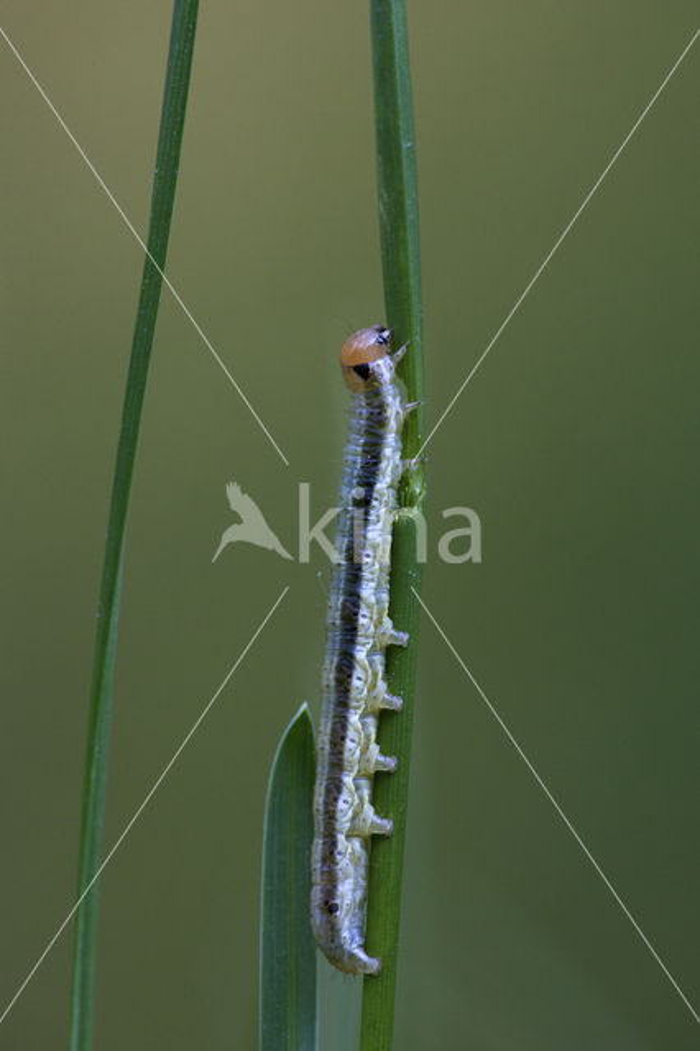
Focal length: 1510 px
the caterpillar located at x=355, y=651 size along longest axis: 2.7 cm
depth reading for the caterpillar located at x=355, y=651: 6.3 cm
